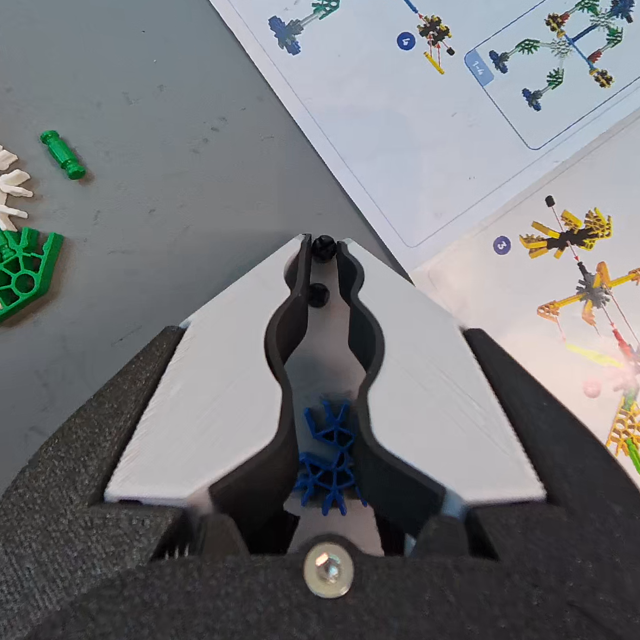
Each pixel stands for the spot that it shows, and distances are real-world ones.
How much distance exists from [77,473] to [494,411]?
69 mm

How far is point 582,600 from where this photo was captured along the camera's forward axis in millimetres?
55

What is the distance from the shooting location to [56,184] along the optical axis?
0.15m

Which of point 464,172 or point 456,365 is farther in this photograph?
point 464,172

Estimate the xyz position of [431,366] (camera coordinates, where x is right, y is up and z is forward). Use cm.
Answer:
(2.2, -0.9, 8.7)

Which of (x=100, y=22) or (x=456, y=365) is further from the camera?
(x=100, y=22)

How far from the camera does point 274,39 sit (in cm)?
15.5

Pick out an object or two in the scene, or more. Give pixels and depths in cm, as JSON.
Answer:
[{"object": "instruction sheet", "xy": [540, 163], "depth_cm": 15.8}]

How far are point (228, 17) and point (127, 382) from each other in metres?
0.14

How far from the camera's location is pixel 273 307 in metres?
0.10

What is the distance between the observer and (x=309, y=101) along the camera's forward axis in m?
0.16

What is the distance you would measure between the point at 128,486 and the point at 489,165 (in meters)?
0.15

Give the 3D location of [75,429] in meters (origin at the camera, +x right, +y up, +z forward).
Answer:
(-0.041, -0.018, 0.075)

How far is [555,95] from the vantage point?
0.518ft

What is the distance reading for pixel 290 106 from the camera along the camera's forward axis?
15.6cm

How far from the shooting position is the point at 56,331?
15.6cm

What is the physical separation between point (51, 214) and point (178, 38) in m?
0.08

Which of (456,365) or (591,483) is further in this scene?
(456,365)
